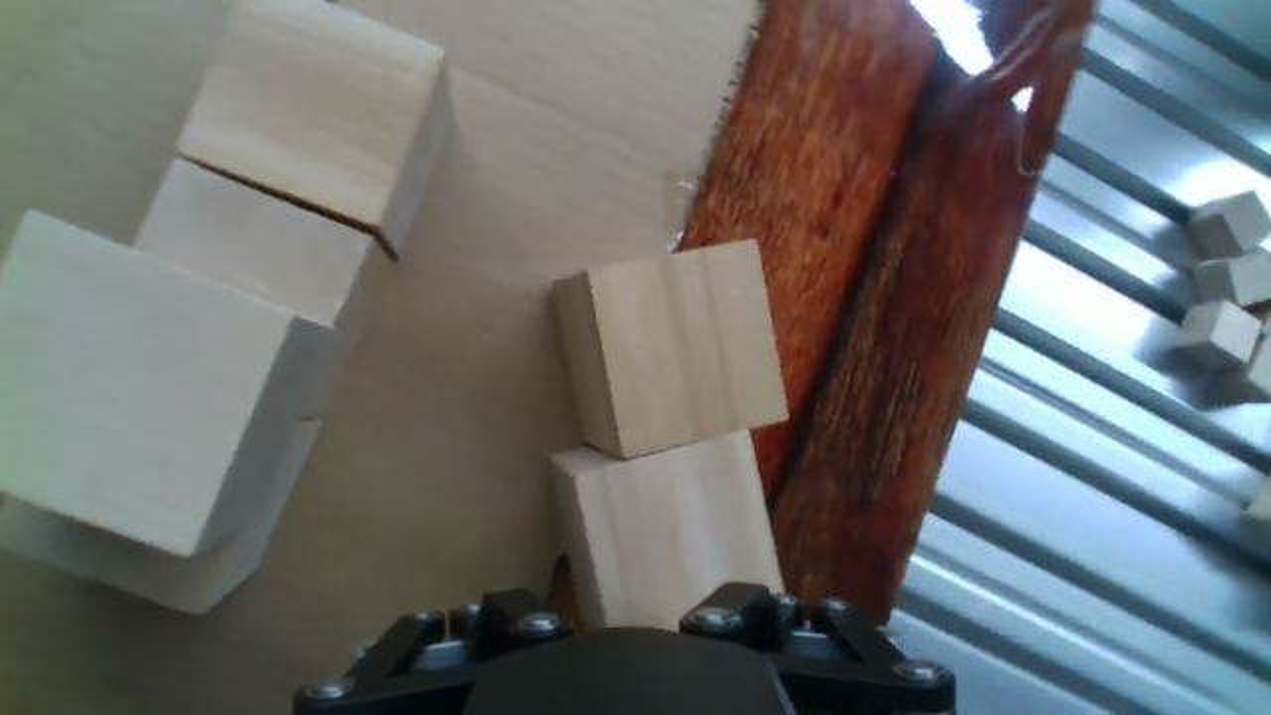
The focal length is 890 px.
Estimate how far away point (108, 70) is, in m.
0.314
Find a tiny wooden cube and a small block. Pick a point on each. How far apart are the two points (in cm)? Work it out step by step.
Tiny wooden cube: at (664, 316), depth: about 28.1 cm
Small block: at (668, 529), depth: about 28.1 cm
Offset in the image plane: about 6.7 cm
Depth offset = 28.1 - 28.1 = 0.0 cm
Distance = sqrt(offset in the image plane^2 + depth offset^2) = sqrt(6.7^2 + 0.0^2) = 6.7 cm
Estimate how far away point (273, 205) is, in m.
0.261
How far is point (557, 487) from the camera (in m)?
0.320
